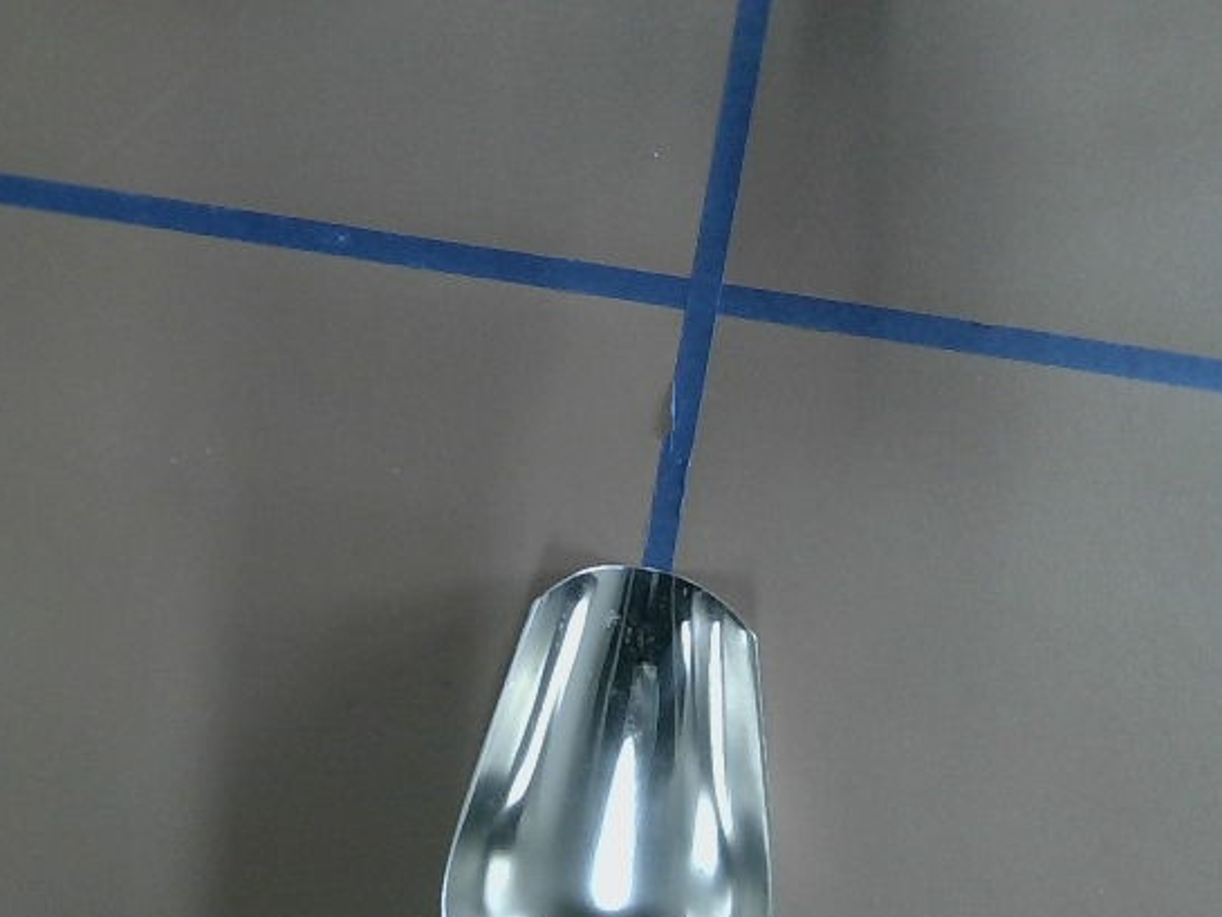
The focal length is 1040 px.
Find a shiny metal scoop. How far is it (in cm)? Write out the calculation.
Pixel: (606, 873)
Endpoints: (460, 820), (765, 820)
Size in pixels = 765 - 460 = 305 px
Physical size: about 9.3 cm
Depth = focal length * physical size / size in pixels = 1040 * 9.3 / 305 = 31.7 cm
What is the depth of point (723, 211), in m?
0.327
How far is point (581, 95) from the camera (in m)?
0.327
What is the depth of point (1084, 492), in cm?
32.6
